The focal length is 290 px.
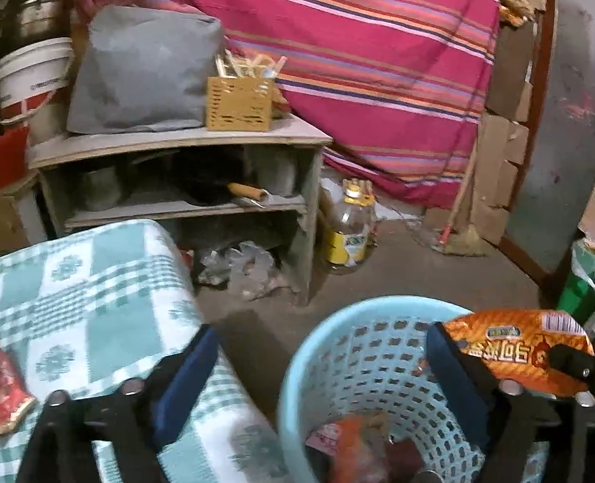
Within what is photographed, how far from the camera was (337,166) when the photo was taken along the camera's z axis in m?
1.166

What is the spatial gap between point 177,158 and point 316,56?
57.3 cm

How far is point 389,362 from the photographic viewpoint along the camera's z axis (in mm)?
303

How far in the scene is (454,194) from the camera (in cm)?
137.0

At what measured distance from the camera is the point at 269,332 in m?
0.861

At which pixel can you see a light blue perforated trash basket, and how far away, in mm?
[368,356], 293 mm

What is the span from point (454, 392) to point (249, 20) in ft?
3.361

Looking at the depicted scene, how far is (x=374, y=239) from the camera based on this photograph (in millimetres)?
1346

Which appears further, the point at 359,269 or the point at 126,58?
the point at 359,269

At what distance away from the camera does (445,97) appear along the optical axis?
1.063 metres

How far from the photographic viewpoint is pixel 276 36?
2.589 ft

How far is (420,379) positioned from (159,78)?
78.0cm

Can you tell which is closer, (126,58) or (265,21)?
(126,58)

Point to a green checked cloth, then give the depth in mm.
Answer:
(96, 289), 270 mm

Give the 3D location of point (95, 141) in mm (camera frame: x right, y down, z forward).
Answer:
(-512, -250, 582)

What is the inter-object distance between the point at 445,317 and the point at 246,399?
0.679 ft

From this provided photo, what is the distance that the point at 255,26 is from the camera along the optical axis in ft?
2.469

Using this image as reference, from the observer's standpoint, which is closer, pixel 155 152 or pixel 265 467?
pixel 265 467

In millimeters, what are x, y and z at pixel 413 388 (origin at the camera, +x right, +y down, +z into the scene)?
(142, 182, 313)
